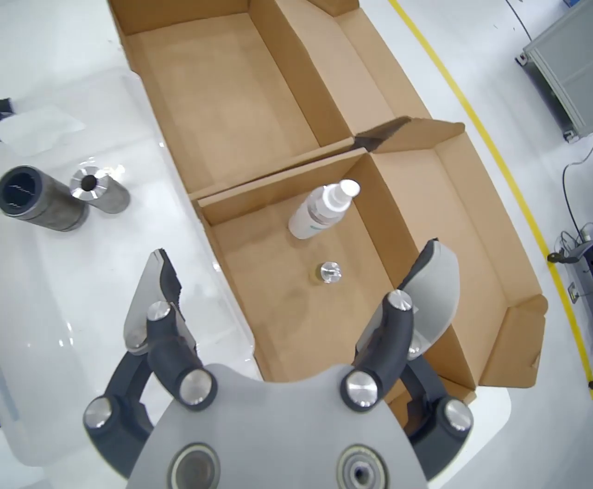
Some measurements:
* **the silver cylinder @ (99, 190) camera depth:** 22 centimetres
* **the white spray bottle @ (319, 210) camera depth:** 20 centimetres
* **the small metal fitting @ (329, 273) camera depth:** 25 centimetres
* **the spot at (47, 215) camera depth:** 21 centimetres
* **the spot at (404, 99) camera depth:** 40 centimetres
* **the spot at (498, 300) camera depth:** 34 centimetres
